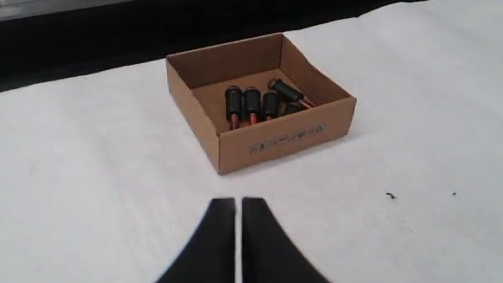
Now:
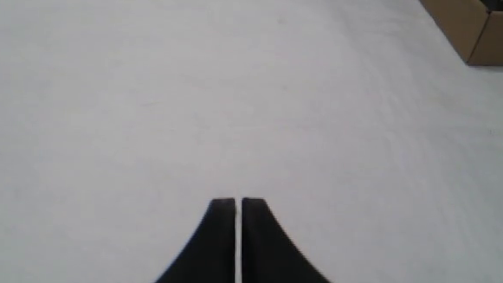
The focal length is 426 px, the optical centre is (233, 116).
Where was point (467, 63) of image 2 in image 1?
[218, 174]
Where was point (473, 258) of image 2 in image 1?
out of view
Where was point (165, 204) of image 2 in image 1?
out of view
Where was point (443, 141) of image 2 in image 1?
out of view
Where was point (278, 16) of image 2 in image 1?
[30, 167]
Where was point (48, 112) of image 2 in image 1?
out of view
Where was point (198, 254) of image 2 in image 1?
on the gripper
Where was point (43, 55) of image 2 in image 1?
out of view
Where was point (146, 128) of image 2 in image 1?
out of view
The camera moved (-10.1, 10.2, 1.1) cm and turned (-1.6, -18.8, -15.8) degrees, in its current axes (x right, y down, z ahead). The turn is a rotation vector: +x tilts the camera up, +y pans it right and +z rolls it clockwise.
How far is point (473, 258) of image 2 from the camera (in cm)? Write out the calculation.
In image 1: out of view, so can't triangulate
Depth ≈ 23.9 cm
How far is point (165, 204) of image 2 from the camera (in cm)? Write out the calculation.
In image 1: out of view, so can't triangulate
Depth ≈ 26.2 cm
